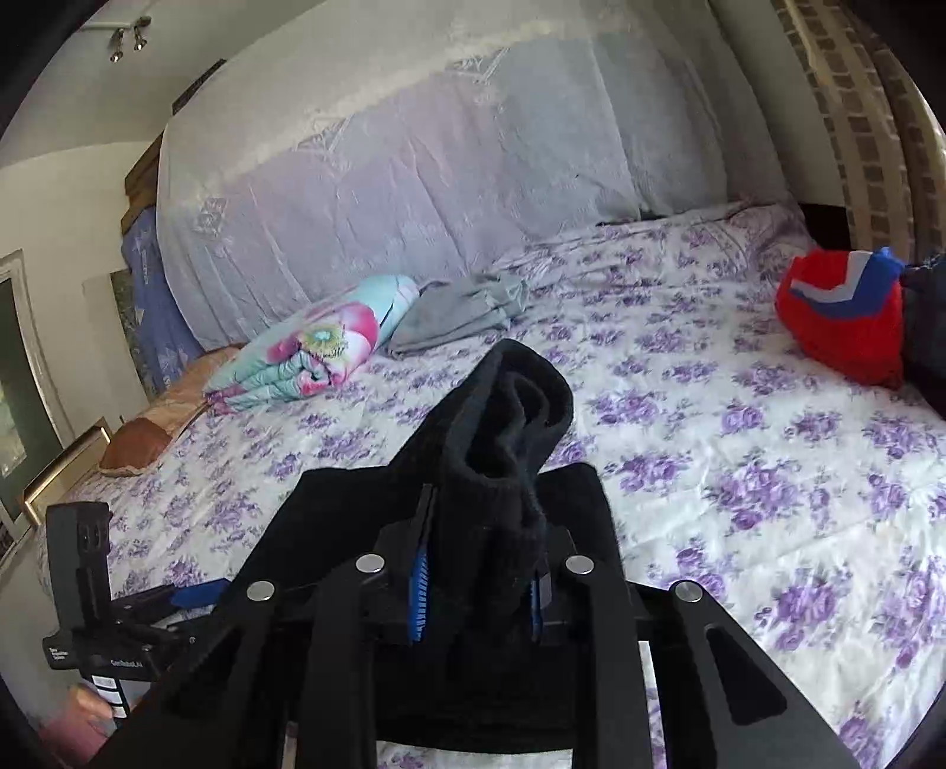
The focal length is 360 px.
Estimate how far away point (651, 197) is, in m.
0.654
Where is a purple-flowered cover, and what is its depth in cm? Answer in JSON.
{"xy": [767, 479], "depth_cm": 18.6}
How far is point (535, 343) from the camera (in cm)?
52.8
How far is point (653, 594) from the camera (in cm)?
6.7
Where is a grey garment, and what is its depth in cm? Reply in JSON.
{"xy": [471, 305], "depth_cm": 63.6}
